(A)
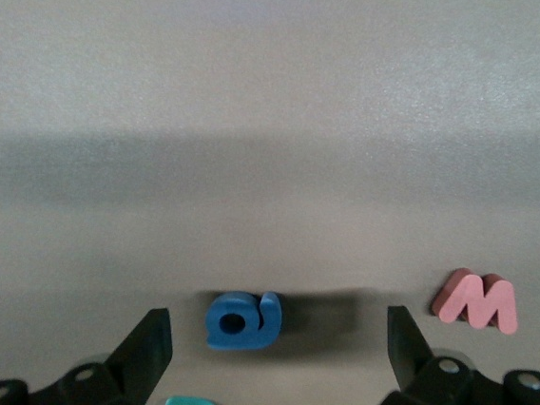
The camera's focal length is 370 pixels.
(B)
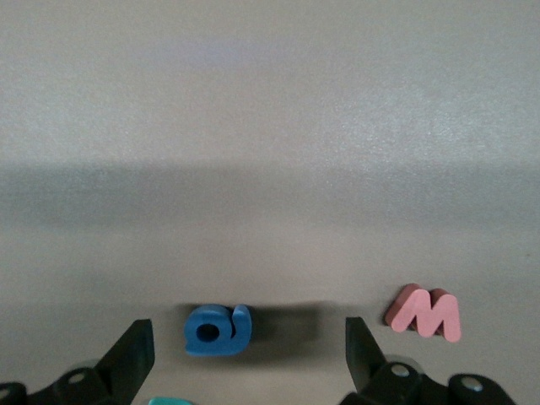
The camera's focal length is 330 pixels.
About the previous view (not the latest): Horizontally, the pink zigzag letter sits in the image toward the right.
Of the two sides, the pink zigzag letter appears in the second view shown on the right.
